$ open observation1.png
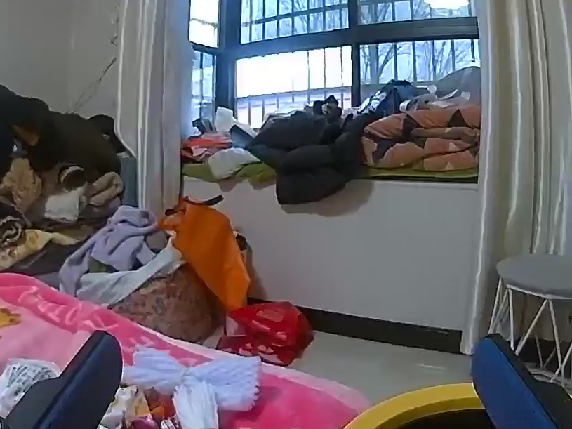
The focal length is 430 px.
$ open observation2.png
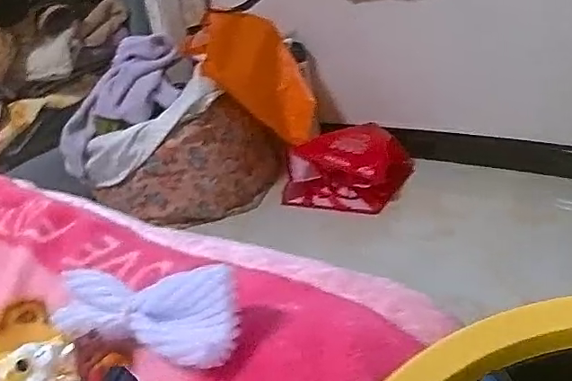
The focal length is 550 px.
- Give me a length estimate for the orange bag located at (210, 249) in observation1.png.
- 0.48 m
